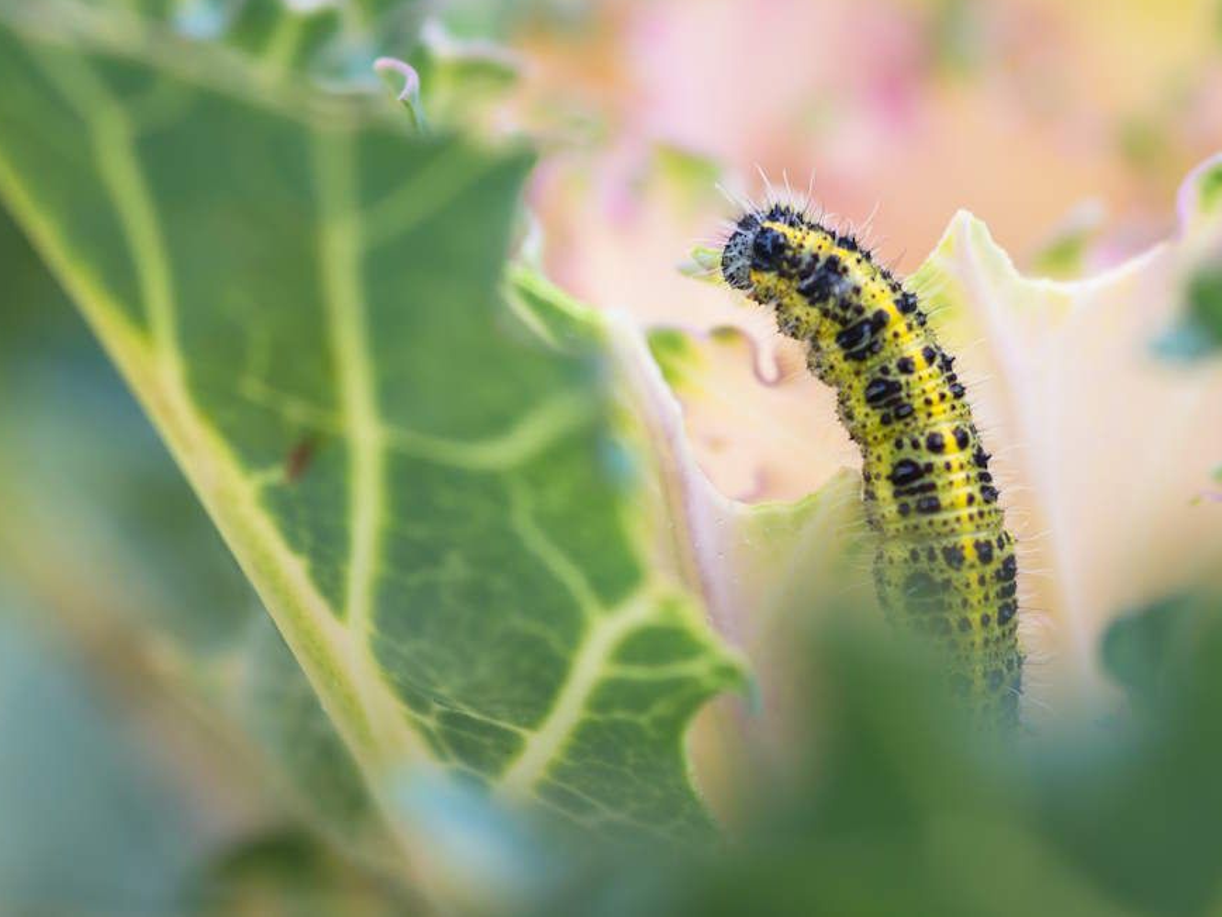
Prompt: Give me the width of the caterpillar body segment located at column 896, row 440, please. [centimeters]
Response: 0.7 cm

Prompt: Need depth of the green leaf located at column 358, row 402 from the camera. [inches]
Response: 5.6 in

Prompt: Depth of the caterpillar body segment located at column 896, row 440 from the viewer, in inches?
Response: 6.6 in

